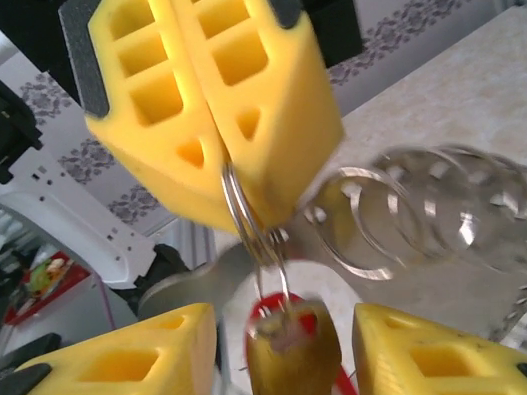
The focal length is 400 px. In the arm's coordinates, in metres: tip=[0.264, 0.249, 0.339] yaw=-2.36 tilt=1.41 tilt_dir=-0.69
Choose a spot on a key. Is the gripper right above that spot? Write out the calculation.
Key: pixel (280, 318)
Going straight down, the gripper lands at: (284, 322)
Offset right in the image ≈ 0.002 m
Offset up in the image ≈ -0.002 m
Image right, in the arm's axes = (cos(yaw), sin(yaw)) = (cos(-2.36), sin(-2.36)) = (-0.710, -0.704)
Image up, in the arm's axes = (-sin(yaw), cos(yaw)) = (0.704, -0.710)
Move = offset right × image right + offset up × image up = 0.002 × (-0.710, -0.704) + (-0.002) × (0.704, -0.710) = (-0.003, 0.000) m
Goal = tip + move = (0.264, 0.249) + (-0.003, 0.000) = (0.261, 0.249) m
Length of the move = √((-0.003)² + 0.000²) = 0.003 m
Lined up (within 0.02 m)? 0.003 < 0.02, so yes
